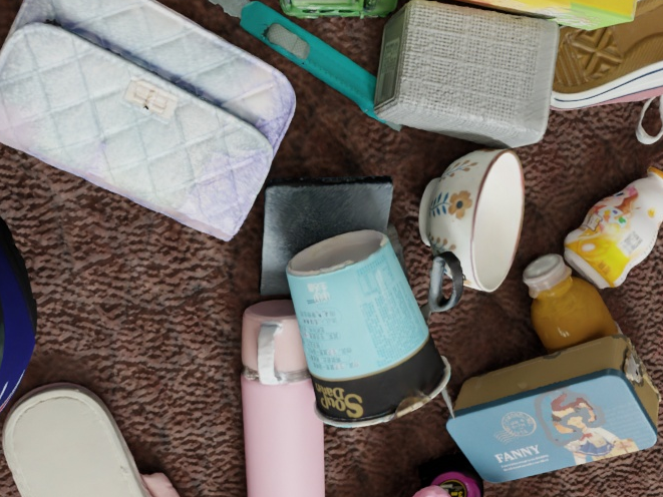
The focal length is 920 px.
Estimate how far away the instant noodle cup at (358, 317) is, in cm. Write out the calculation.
Opposite edges: (323, 240), (394, 417)
True span ≈ 14.3 cm
Apparent span = √((394 − 323)² + (417 − 240)²) = 191 px
Distance from the camera = focal length × true span ÷ apparent span = 920 × 14.3 ÷ 191 = 68.9 cm
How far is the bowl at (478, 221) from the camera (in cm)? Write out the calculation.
Opposite edges: (480, 149), (480, 291)
True span ≈ 11.4 cm
Apparent span = 291 − 149 = 142 px
Distance from the camera = focal length × true span ÷ apparent span = 920 × 11.4 ÷ 142 = 73.9 cm
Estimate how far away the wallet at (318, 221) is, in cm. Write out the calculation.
Opposite edges: (263, 231), (387, 231)
True span ≈ 9.6 cm
Apparent span = 387 − 263 = 124 px
Distance from the camera = focal length × true span ÷ apparent span = 920 × 9.6 ÷ 124 = 71.2 cm
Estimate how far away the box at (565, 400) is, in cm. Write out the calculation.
Opposite edges: (455, 443), (653, 385)
True span ≈ 17.8 cm
Apparent span = √((653 − 455)² + (443 − 385)²) = 206 px
Distance from the camera = focal length × true span ÷ apparent span = 920 × 17.8 ÷ 206 = 79.5 cm
